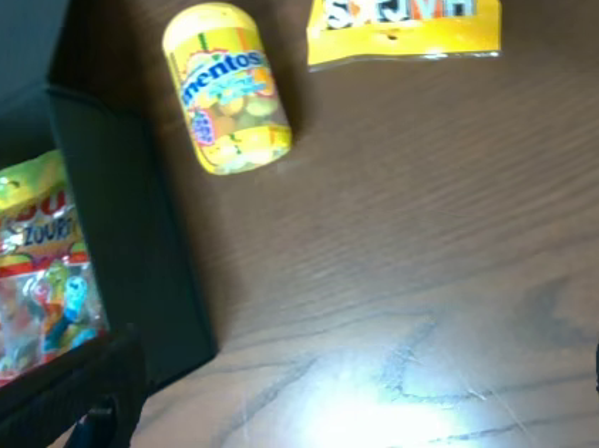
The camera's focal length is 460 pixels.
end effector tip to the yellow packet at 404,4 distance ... 22.3 centimeters.
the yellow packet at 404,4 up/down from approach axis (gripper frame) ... 5.8 centimeters up.
